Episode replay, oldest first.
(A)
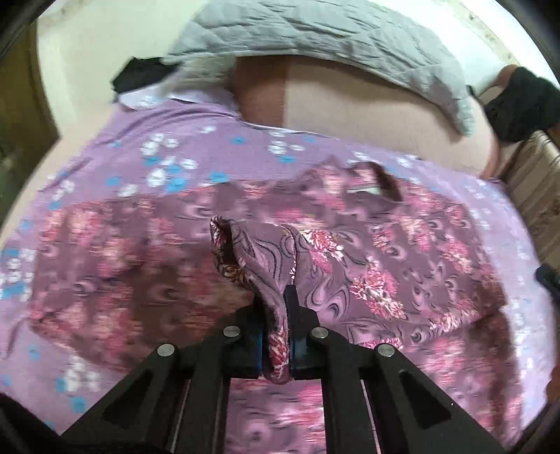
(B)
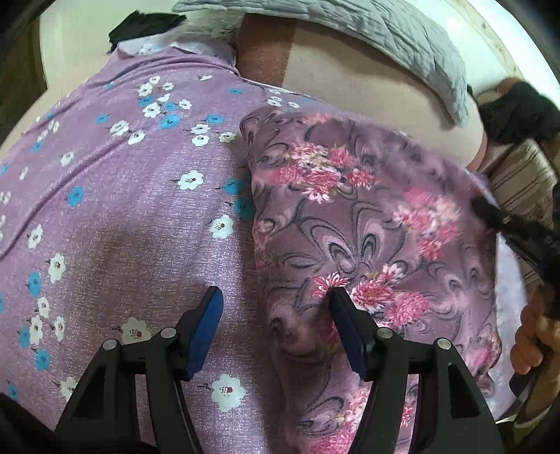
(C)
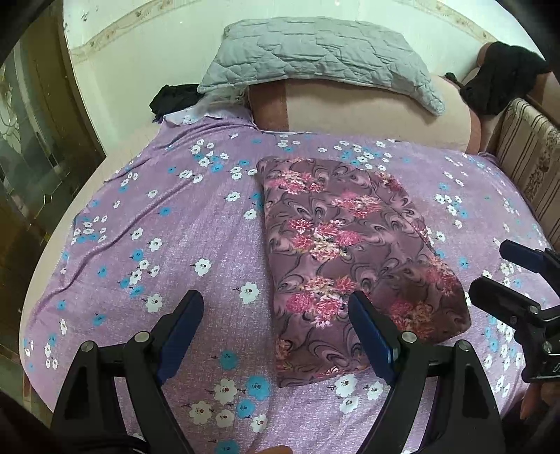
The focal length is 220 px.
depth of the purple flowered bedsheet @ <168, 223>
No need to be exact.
32 centimetres
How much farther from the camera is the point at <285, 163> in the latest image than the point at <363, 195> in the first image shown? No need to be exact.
8 centimetres
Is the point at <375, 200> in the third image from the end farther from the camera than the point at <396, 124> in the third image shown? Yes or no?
no
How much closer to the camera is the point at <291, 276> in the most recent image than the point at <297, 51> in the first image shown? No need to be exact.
3 centimetres
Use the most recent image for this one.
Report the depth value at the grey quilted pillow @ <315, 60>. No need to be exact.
36 centimetres
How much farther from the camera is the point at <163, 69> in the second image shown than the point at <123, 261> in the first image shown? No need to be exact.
8 centimetres
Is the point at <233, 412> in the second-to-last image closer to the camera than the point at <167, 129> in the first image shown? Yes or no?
yes
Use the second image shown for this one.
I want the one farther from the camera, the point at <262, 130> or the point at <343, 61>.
the point at <343, 61>
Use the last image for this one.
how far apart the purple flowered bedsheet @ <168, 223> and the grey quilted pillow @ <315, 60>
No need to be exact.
45 centimetres
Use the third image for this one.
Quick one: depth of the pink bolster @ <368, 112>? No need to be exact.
47 centimetres
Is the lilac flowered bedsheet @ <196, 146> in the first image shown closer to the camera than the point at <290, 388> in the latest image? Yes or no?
no
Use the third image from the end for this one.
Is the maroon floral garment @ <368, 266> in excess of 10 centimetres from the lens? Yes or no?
yes
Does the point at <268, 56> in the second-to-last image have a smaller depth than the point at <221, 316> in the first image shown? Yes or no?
no
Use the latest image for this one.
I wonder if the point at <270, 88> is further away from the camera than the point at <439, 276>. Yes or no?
yes
